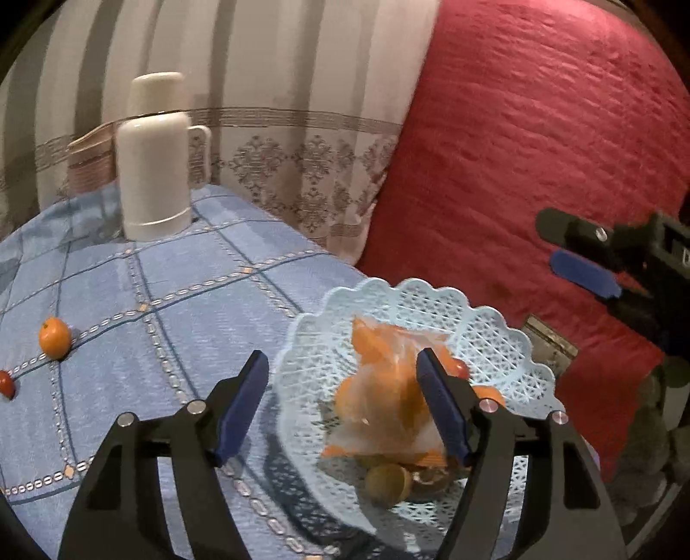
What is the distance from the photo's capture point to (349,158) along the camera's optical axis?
2.680 feet

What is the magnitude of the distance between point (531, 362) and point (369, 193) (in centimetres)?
92.7

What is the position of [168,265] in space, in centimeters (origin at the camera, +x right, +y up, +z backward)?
(-21.0, 2.4, -27.3)

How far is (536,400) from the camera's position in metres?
0.161

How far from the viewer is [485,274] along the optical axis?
842 mm

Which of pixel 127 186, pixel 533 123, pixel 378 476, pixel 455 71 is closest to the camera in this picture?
pixel 378 476

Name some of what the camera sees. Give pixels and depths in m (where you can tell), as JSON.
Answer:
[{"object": "pale-blue lattice tray", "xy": [496, 328], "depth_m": 0.218}, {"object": "loose orange", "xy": [55, 337]}]

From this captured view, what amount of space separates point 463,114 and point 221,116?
84.0cm

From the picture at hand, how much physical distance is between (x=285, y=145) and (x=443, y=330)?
675mm

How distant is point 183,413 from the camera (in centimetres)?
6.5

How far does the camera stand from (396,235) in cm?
106.1

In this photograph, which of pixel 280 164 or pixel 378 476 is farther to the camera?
pixel 280 164

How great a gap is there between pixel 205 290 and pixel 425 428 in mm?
243

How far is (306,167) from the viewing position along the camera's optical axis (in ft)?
2.342

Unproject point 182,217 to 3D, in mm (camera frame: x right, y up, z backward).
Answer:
(-244, 103, -346)

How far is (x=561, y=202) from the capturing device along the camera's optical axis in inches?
24.23

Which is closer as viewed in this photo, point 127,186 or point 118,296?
point 118,296

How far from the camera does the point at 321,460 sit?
0.124 meters
